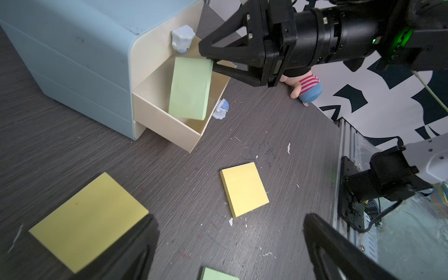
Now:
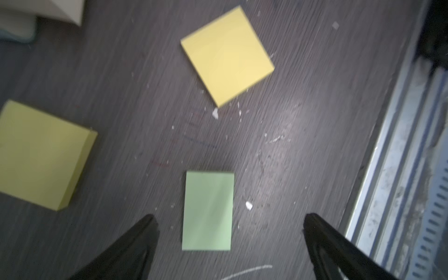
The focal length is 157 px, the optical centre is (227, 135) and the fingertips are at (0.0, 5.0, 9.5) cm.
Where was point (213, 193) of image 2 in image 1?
out of view
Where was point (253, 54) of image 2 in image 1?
[258, 190]
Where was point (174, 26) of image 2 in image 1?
[217, 159]
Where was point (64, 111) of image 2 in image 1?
[132, 189]
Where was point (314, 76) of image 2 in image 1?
[289, 213]
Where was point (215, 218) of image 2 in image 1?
out of view
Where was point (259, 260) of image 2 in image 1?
out of view
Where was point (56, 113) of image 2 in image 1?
[126, 189]
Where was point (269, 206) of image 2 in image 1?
out of view
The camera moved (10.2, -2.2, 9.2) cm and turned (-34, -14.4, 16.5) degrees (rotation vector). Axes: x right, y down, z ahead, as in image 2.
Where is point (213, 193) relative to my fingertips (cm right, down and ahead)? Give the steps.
Same point in image 1: out of view, so can't triangulate
Depth by eye ~ 16.8 cm
Right of the camera ~ -1.4 cm
Down from the camera ~ 5.9 cm
Offset = (right, down, depth) - fingertips = (-1.4, 5.9, 16.8) - (0.0, 5.0, 9.5) = (-1.4, 0.9, 7.3) cm
Between the fingers? no
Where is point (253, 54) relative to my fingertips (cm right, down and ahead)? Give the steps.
Same point in image 1: (258, 190)
Lens distortion: small
Without the rotation = (258, 190) rotated by (34, 14.4, -16.5) degrees = (304, 77)
Parallax in x = 304 - 253 = 51 px
Pixels from centre = 304 - 227 = 77 px
Depth = (focal length * move right - pixels from centre * move ahead) / parallax = (157 * 10.2 - 77 * 9.2) / 51 = (1601.4 - 708.4) / 51 = 893 / 51 = 17.5 cm
Right of the camera ~ 2.9 cm
Down from the camera ~ -8.4 cm
Offset = (right, down, depth) - fingertips = (2.9, -8.4, 17.5) - (0.0, 5.0, 9.5) = (2.9, -13.4, 8.0) cm
Between the fingers? no
